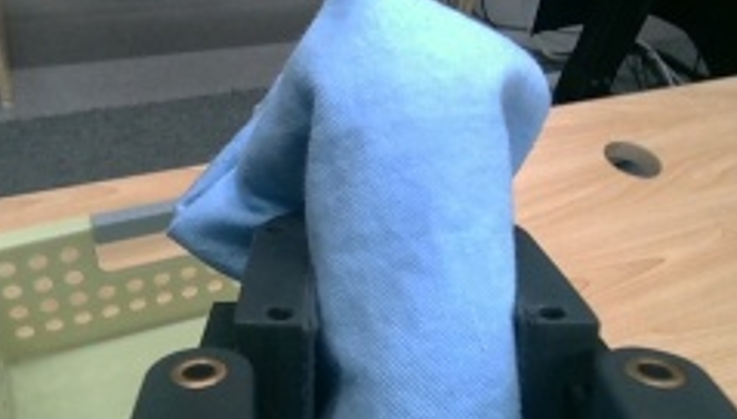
Camera-to-spot at pixel [507, 321] range? Measure in centimetres.
Answer: 8.2
Of the spot at pixel [701, 303] and the spot at pixel [430, 300], which one is farther from the camera?
Answer: spot at pixel [701, 303]
Give me the depth of the spot at pixel [383, 337]. Measure in centimetres.
Answer: 7.7
What's the z-distance of the spot at pixel [211, 149] from the camera? Measure in centimetres.
Answer: 145.8
